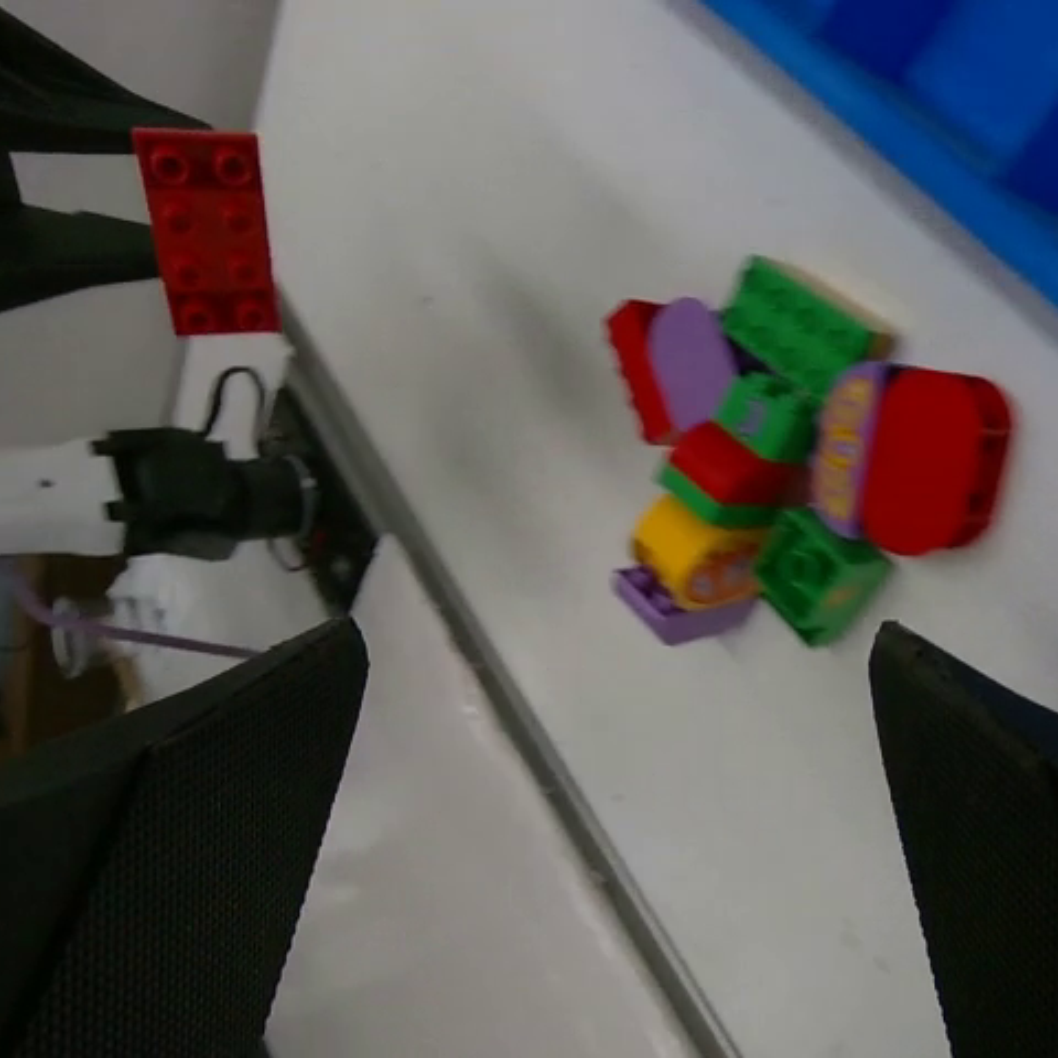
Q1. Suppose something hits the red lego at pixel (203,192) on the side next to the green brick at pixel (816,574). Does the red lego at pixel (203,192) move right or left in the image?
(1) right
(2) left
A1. (2)

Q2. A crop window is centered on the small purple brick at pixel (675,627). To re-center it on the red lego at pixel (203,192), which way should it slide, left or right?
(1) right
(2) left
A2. (2)

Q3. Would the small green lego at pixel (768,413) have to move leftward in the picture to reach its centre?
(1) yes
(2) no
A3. (1)

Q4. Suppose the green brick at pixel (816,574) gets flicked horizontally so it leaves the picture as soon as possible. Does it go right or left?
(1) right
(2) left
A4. (1)

